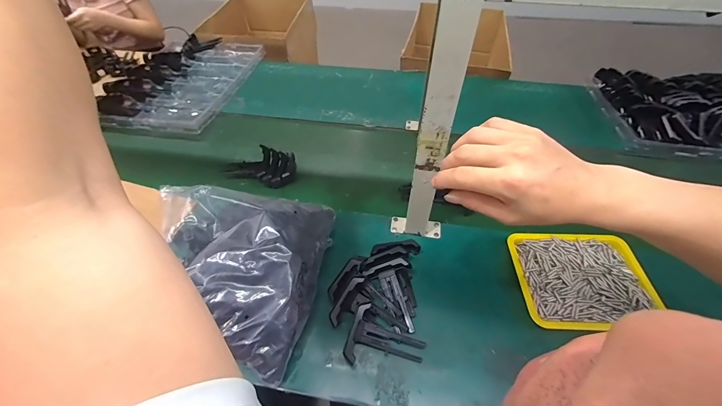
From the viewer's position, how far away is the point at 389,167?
0.722 meters

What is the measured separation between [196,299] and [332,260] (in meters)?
0.417

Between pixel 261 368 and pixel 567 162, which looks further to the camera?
pixel 261 368

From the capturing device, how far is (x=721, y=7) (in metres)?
0.297

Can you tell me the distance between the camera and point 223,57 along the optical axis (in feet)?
3.668

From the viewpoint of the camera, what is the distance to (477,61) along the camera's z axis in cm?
158.4

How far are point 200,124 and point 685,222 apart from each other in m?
0.960

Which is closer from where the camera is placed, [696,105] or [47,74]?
[47,74]

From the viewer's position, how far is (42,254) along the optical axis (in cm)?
11.9

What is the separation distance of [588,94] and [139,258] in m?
1.179

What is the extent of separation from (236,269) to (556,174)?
1.385 ft

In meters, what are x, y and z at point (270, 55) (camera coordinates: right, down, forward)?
(-0.361, -0.584, 1.203)

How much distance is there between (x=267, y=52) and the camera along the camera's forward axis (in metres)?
1.196

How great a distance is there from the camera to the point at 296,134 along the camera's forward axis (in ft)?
2.780

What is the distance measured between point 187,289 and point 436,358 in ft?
1.384

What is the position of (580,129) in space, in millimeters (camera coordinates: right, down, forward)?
(639, -214, 880)

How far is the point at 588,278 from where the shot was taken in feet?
1.726

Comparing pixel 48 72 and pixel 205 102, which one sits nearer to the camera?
pixel 48 72

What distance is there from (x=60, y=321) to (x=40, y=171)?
6.1 centimetres

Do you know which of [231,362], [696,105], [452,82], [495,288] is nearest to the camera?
[231,362]

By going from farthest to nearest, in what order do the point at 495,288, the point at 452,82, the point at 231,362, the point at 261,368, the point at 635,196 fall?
the point at 495,288 → the point at 261,368 → the point at 452,82 → the point at 635,196 → the point at 231,362

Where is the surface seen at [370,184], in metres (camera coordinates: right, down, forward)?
(0.021, -0.043, 0.694)

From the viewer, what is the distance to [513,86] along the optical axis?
986mm
